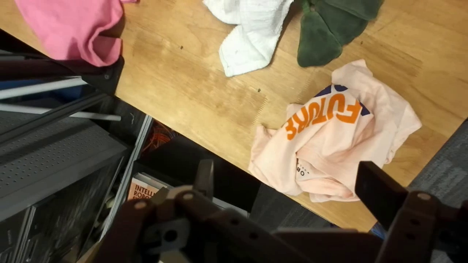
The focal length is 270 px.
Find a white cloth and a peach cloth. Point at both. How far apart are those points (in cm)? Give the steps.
White cloth: at (259, 15), depth ≈ 37.0 cm
Peach cloth: at (351, 126), depth ≈ 35.8 cm
Offset across the image ≈ 19.7 cm
Depth offset = 37.0 - 35.8 = 1.2 cm
Total distance = sqrt(offset across the image^2 + depth offset^2) = sqrt(19.7^2 + 1.2^2) = 19.7 cm
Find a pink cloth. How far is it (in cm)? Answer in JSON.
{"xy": [67, 22], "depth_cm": 44.4}
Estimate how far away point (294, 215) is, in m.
1.500
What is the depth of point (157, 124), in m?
1.463
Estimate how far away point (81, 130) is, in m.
1.367
